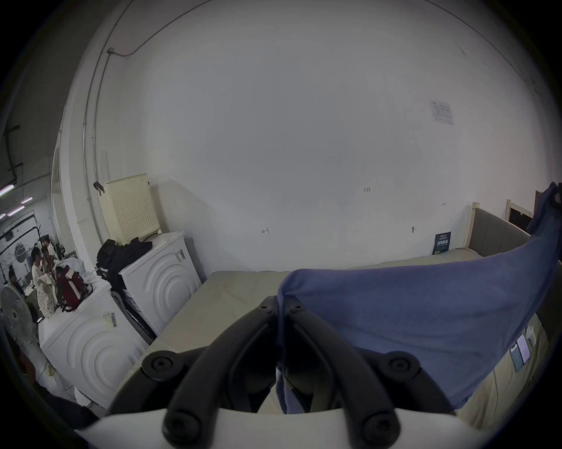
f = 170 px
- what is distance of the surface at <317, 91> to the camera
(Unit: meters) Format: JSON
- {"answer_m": 0.73}
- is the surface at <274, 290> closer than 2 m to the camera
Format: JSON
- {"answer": true}
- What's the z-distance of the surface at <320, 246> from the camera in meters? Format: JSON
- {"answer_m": 1.02}
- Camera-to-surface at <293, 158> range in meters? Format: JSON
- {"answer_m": 0.89}
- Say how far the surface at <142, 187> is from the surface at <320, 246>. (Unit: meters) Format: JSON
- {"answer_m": 1.33}
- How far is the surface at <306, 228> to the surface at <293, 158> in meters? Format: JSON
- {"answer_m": 0.43}
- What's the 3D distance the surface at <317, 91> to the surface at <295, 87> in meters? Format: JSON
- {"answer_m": 0.12}
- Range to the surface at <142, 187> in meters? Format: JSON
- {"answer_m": 0.93}
